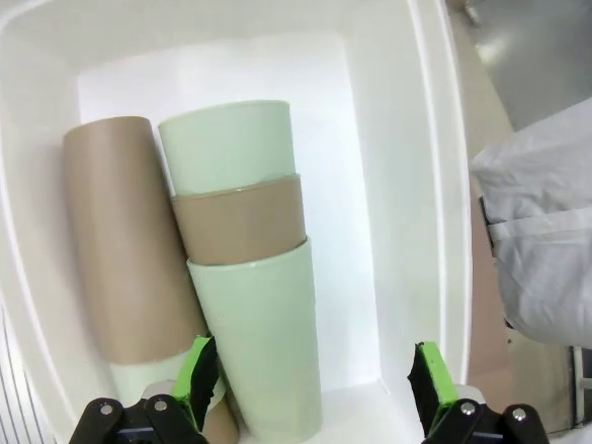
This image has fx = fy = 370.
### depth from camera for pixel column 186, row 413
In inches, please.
Approximately 3.7 inches

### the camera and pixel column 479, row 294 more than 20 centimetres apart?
Yep

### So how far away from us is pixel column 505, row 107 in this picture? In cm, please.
Approximately 141.7 centimetres

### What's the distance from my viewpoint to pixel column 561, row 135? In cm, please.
Approximately 47.0 centimetres

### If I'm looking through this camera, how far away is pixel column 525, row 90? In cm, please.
Approximately 144.4 centimetres

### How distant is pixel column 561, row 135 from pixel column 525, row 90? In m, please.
Approximately 1.278 metres

